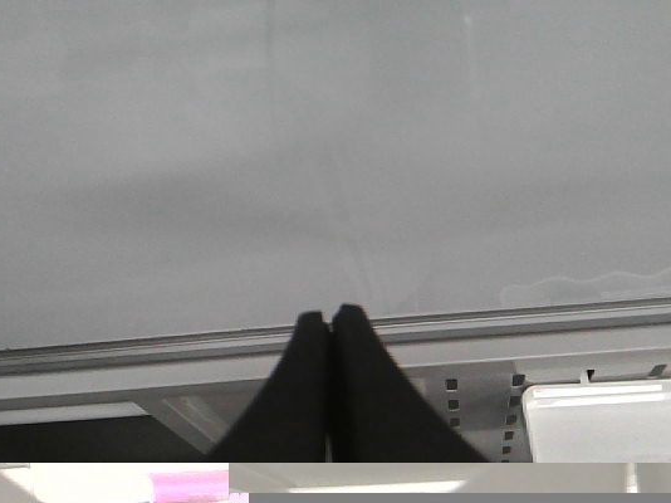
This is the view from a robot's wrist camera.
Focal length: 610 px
- Right or left: which way to slide the gripper toward the whiteboard located at (219, 113)?
= left
- Work out whether, in its camera frame, the gripper shifts up or down to point straight at the whiteboard located at (219, 113).
= up
- how far is the whiteboard located at (219, 113) in front of gripper along the direction its pointing
Use m.
= 0.109
